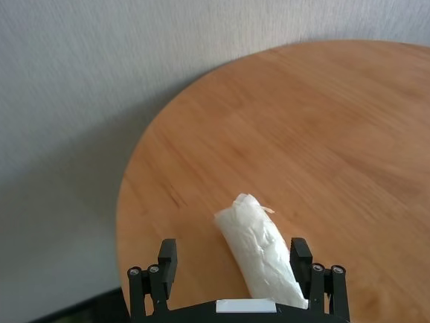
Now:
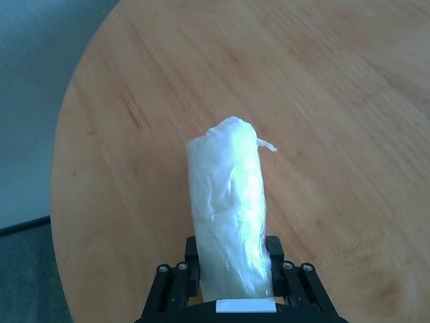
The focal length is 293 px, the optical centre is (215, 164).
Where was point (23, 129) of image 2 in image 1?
[52, 222]
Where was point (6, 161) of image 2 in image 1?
[30, 253]
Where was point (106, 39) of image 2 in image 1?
[147, 147]
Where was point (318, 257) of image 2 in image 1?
hidden
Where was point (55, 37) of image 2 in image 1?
[94, 146]
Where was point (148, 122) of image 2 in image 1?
[185, 202]
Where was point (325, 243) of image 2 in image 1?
hidden
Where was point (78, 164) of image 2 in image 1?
[136, 236]
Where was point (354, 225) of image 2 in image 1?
[340, 260]
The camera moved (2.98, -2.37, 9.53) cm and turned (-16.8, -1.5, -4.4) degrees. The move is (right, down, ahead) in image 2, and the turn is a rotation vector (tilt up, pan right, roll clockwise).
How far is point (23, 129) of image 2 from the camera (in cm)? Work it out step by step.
Same point in image 1: (52, 222)
Lens distortion: small
Corrected for the turn = (52, 222) rotated by (16.8, 1.5, 4.4) degrees = (63, 123)
Shift in x = 63 - 23 = 40 px
Pixels from centre = 63 - 215 = -152 px
Depth = (focal length * move right - pixels from centre * move ahead) / shift = (293 * 2.98 - (-152) * 9.53) / 40 = (873.14 - (-1448.56)) / 40 = 2321.7 / 40 = 58.0 cm
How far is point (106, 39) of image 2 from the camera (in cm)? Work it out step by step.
Same point in image 1: (147, 147)
Lens distortion: small
Corrected for the turn = (147, 147) rotated by (16.8, 1.5, 4.4) degrees = (156, 52)
Shift in x = 156 - 106 = 50 px
Pixels from centre = 156 - 215 = -59 px
Depth = (focal length * move right - pixels from centre * move ahead) / shift = (293 * 2.98 - (-59) * 9.53) / 50 = (873.14 - (-562.27)) / 50 = 1435.41 / 50 = 28.7 cm
